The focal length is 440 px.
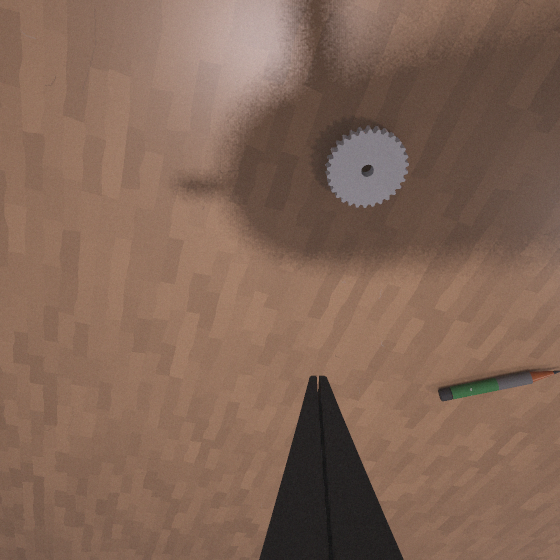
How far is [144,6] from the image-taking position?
21.3 centimetres

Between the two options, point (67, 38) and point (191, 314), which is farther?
point (191, 314)

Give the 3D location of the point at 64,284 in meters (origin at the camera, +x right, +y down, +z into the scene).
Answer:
(-0.152, 0.003, 0.310)

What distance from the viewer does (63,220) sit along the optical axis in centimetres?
28.1

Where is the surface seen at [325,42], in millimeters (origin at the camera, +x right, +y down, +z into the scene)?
(23, -121, 224)

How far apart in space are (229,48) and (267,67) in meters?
0.02

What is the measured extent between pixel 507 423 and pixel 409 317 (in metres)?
0.18

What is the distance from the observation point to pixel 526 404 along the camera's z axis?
397mm

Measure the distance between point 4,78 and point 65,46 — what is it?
39 millimetres

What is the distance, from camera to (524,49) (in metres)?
0.23

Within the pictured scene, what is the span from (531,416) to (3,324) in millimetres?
458

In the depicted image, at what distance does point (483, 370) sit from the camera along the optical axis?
0.37 m

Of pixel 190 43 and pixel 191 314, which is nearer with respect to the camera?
pixel 190 43

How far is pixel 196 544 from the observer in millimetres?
550

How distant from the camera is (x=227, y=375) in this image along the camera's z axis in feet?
1.21

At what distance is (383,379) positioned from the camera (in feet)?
1.23

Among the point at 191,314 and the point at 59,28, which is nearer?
the point at 59,28
